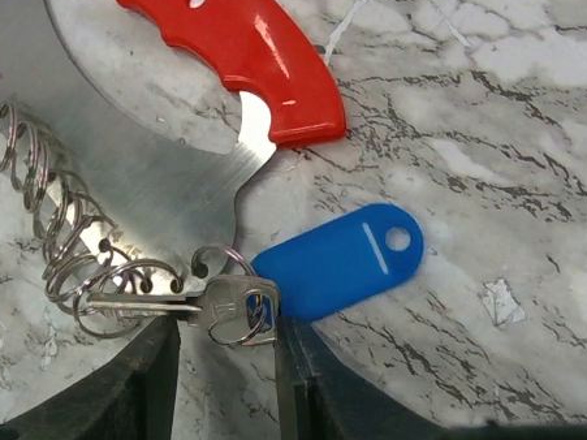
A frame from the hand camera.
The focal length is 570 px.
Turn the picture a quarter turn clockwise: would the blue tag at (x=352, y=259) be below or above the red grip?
Below.

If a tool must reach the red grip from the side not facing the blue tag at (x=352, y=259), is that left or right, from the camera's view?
Left.

